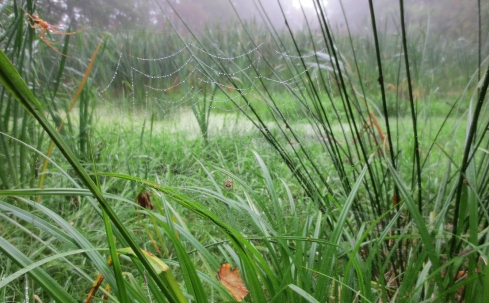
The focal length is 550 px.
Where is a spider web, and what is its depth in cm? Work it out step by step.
Position in the image: (218, 119)
Edges: (112, 70), (326, 164)
Size in pixels = sqrt((326 - 112)^2 + (164 - 70)^2) = 234 px
True size: about 38.0 cm
Depth = focal length * true size / size in pixels = 550 * 38.0 / 234 = 89.3 cm
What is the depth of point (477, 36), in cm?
120.6
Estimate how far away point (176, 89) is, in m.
0.849
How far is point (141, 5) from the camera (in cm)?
101.0
